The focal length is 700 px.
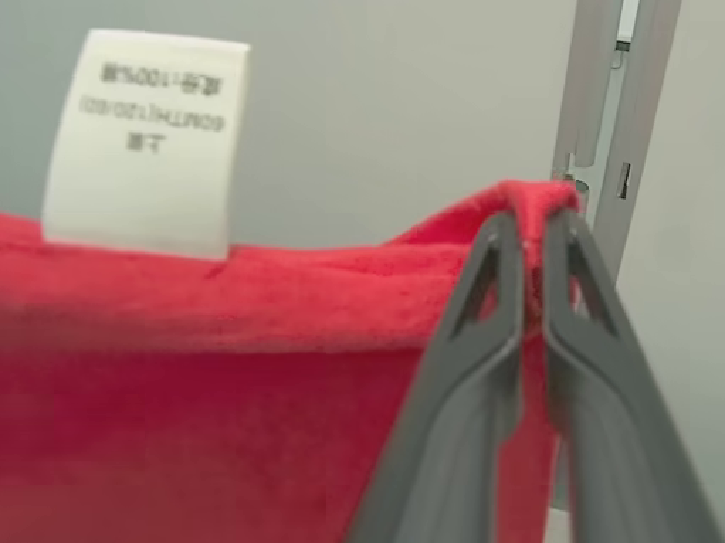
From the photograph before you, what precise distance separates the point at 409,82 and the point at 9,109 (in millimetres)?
395

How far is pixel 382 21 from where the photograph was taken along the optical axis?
0.496 meters

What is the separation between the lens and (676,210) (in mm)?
467

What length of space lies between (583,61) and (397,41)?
137mm

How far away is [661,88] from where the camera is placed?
427mm

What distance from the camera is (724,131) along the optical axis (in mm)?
423

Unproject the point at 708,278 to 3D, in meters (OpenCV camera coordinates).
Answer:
(0.252, 0.008, 0.484)

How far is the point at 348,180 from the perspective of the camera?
1.914ft

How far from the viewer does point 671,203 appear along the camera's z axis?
1.530 feet

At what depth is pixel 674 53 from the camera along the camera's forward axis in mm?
411

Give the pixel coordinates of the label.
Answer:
[148, 143]

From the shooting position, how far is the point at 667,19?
1.317ft

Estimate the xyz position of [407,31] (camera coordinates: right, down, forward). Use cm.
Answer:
(3.1, -17.1, 49.1)
